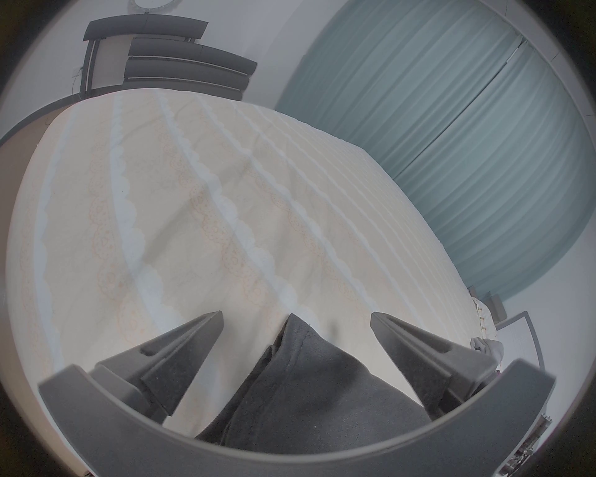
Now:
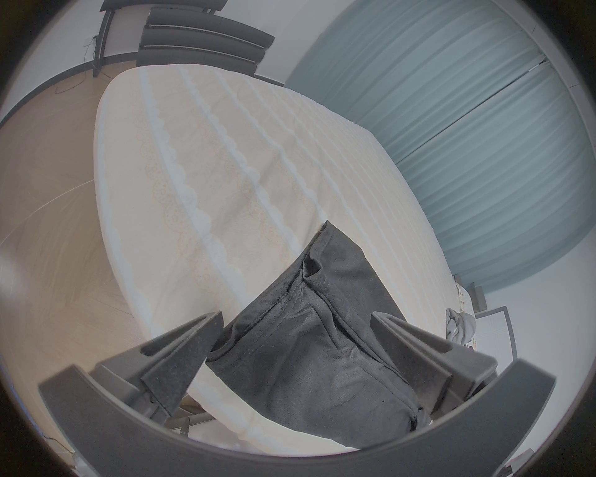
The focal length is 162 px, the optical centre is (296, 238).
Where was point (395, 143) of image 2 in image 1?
[390, 158]
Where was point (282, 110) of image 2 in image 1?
[241, 127]
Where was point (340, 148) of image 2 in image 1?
[326, 168]
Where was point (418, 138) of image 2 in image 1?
[413, 148]
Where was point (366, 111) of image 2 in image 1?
[356, 127]
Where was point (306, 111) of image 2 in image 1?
[280, 127]
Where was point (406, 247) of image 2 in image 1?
[424, 289]
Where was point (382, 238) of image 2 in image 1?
[395, 294]
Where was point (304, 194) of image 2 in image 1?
[244, 263]
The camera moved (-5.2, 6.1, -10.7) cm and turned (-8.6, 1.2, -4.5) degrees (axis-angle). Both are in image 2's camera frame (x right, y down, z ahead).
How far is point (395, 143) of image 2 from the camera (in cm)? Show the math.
Match in image 1: (390, 158)
Lens distortion: too large to triangulate
Estimated depth: about 118.8 cm
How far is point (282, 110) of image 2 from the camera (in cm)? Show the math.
Match in image 1: (241, 127)
Lens distortion: too large to triangulate
Estimated depth: about 31.4 cm
